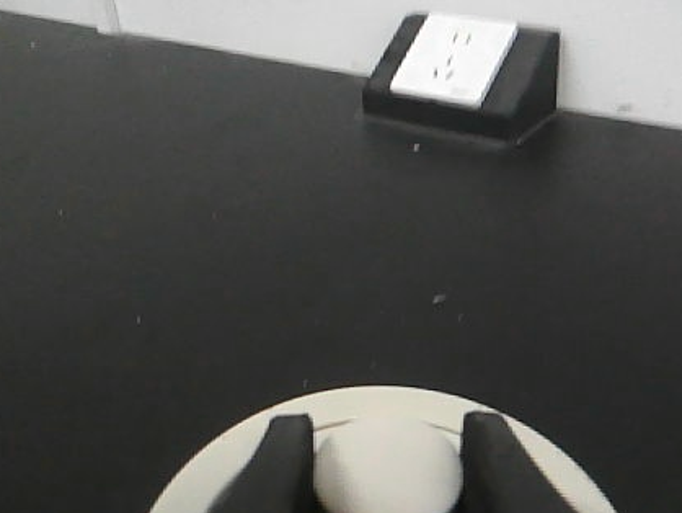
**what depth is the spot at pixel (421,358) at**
about 42.6 cm

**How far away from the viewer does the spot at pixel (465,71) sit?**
about 67.0 cm

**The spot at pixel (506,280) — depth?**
about 48.2 cm

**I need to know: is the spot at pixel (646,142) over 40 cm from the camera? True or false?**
true

